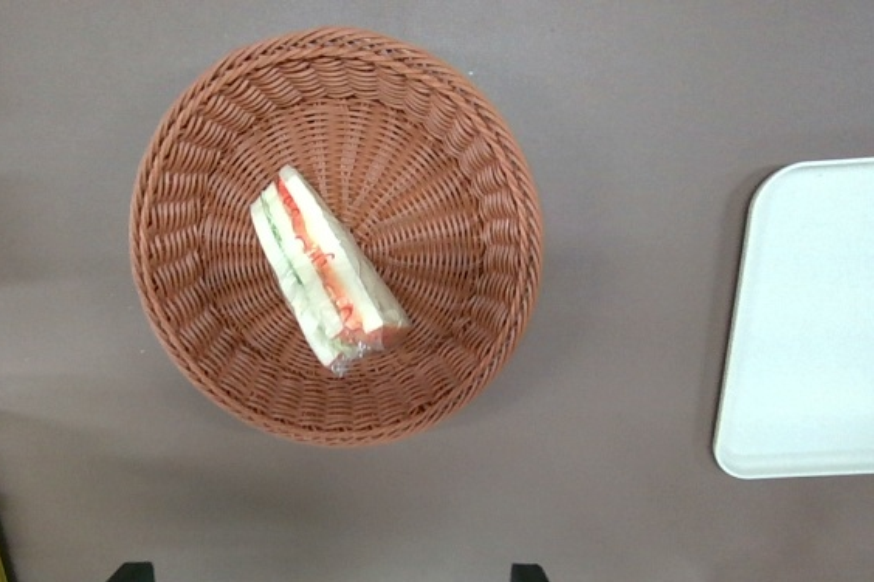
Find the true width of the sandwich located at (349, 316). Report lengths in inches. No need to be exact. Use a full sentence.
The sandwich located at (349, 316) is roughly 2 in across.
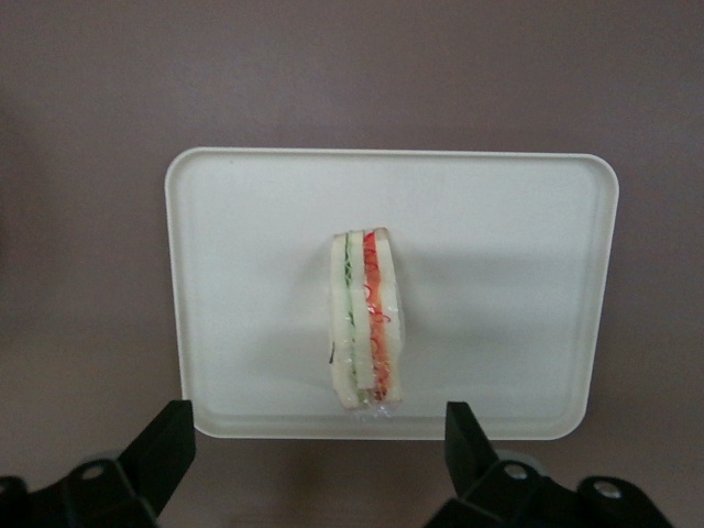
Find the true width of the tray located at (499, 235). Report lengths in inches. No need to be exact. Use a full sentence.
The tray located at (499, 235) is roughly 11 in across.
